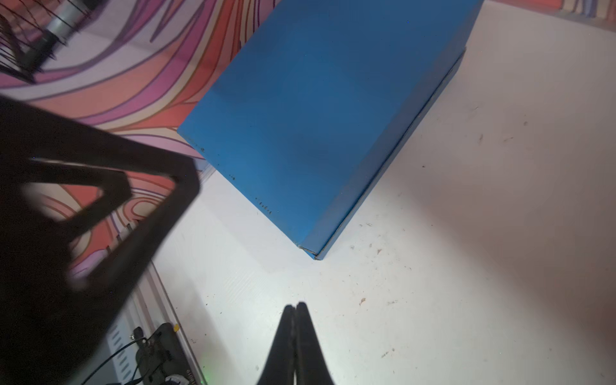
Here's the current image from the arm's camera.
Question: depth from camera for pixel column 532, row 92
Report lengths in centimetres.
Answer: roughly 29.8cm

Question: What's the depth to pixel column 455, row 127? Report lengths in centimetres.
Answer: roughly 31.3cm

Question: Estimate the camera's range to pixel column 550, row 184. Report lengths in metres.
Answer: roughly 0.259m

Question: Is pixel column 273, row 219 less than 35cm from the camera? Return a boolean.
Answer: true

